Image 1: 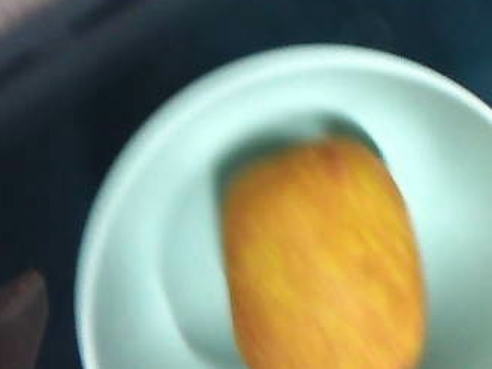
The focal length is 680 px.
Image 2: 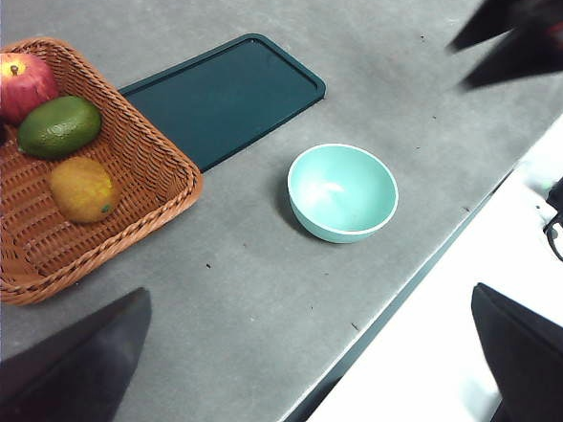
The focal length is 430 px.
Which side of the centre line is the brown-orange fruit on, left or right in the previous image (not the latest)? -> right
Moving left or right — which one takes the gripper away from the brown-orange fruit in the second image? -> right
